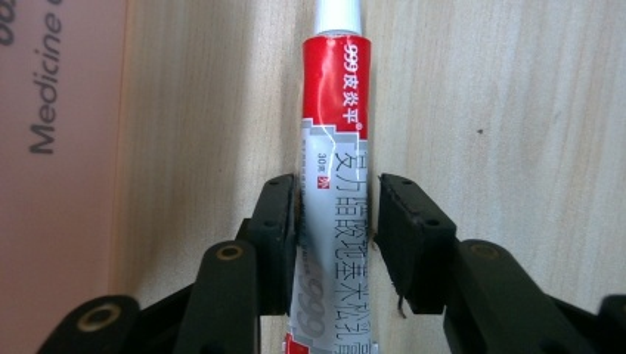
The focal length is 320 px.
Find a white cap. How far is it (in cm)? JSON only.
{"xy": [331, 18], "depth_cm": 8.2}
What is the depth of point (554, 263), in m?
0.11
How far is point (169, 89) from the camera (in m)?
0.11
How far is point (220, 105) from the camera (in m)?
0.11
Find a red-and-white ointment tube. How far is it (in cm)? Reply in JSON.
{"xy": [329, 313], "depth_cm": 9.0}
